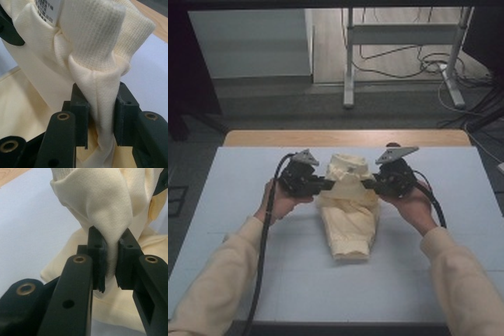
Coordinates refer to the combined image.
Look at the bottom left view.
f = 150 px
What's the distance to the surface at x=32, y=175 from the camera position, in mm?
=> Roughly 281mm.
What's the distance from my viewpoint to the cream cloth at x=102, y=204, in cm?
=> Roughly 9.0cm.
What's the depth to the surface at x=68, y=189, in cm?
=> Roughly 9.3cm.
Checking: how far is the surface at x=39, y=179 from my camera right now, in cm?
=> Roughly 27.7cm.
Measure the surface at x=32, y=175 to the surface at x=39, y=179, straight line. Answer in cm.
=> Roughly 1.7cm.
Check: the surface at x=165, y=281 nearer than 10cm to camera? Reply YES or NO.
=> YES.
